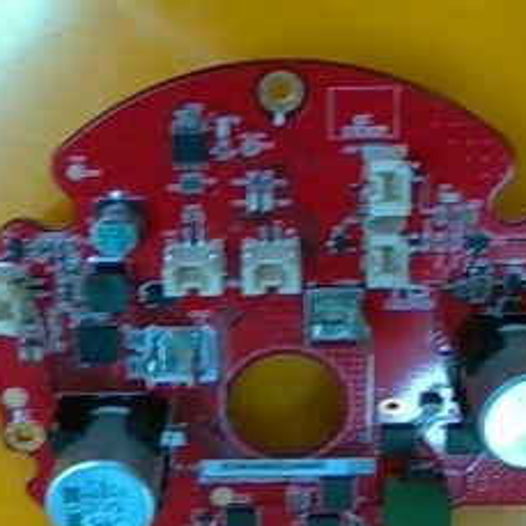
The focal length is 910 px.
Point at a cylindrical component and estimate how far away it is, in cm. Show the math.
Pixel: (109, 485)
Edges: (67, 446), (153, 521)
Span in pixels = √((153 - 67)² + (521 - 446)²) = 114 px
True span ≈ 1.7 cm
Depth = focal length · true span / span in pixels = 910 · 1.7 / 114 = 13.6 cm
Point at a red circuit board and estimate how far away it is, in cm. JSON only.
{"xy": [203, 155], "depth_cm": 12.6}
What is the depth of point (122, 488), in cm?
12.8
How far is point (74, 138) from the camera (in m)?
0.13
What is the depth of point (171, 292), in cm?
12.7
